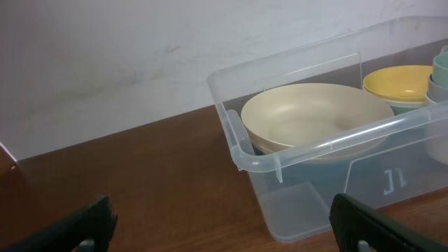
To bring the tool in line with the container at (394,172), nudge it right.
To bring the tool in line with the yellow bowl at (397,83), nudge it right.
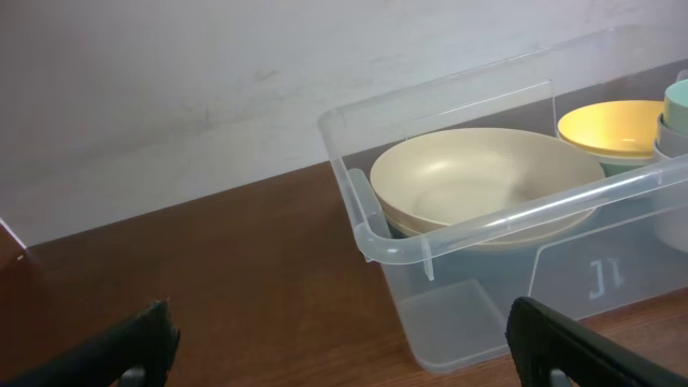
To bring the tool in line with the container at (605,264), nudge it right.
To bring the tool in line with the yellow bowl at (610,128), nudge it right.
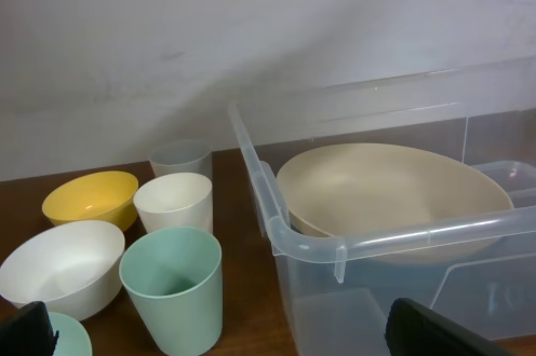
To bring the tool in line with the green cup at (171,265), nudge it left.
